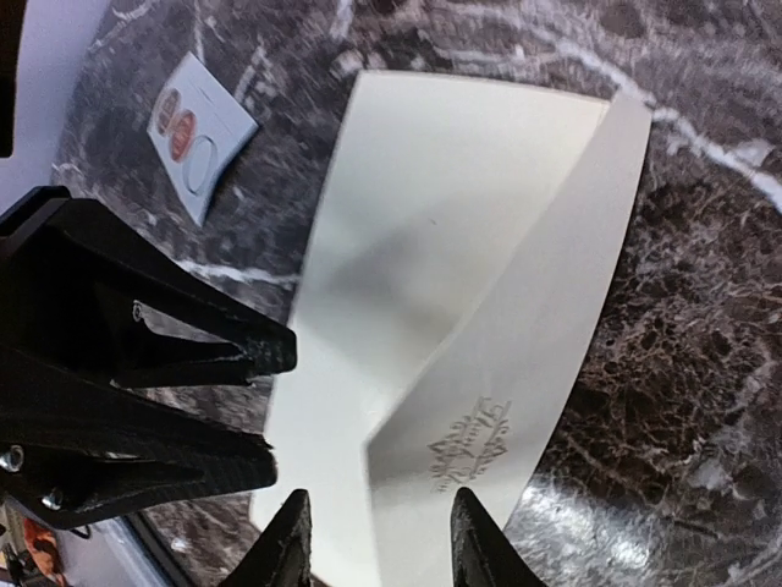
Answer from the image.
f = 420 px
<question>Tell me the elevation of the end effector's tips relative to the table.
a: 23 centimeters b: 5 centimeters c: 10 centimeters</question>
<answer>b</answer>
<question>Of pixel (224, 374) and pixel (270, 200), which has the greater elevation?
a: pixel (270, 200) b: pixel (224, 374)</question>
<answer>b</answer>
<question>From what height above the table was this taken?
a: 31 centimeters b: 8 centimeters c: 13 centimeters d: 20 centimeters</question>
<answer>c</answer>
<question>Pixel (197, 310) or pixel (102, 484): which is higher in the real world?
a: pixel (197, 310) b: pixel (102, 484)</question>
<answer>b</answer>
